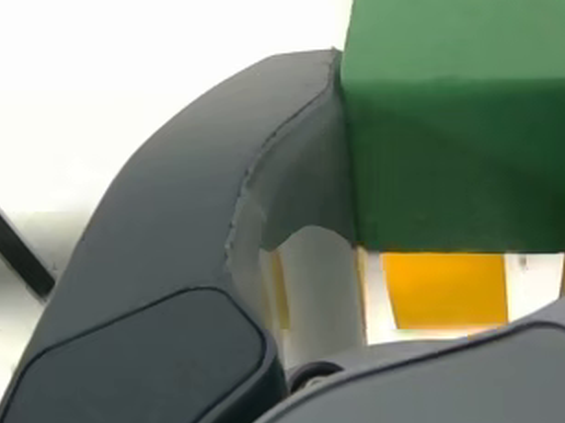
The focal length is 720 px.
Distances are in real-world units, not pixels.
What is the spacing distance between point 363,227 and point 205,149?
0.036m

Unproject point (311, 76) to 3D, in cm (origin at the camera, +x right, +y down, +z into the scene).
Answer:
(0.4, -2.0, 10.6)

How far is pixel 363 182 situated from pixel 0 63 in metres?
0.239

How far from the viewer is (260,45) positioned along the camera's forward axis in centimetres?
28.1

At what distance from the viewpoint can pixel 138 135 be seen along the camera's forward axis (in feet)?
1.061

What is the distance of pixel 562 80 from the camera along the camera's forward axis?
0.097 meters

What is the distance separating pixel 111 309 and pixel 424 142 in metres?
0.053

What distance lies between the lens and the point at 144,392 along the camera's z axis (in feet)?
0.231

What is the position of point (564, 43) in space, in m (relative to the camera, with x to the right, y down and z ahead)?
(0.042, -0.025, 0.102)

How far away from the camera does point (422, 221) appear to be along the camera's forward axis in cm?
11.6

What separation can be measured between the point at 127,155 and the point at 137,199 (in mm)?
249

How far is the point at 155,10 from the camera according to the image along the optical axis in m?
0.276

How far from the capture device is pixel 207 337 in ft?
0.241

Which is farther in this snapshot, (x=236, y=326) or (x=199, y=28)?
(x=199, y=28)

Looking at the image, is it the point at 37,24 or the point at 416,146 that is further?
the point at 37,24

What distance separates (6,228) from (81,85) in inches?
4.34

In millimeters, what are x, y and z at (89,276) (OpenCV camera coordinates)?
(-21, 7, 82)

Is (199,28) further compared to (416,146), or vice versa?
(199,28)

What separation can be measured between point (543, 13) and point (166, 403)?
82mm

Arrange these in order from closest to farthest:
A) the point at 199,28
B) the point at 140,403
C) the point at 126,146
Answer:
the point at 140,403, the point at 199,28, the point at 126,146

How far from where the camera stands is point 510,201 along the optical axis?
0.110 metres

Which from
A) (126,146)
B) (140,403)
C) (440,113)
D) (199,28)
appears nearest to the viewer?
(140,403)

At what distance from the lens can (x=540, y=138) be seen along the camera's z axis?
4.03 inches
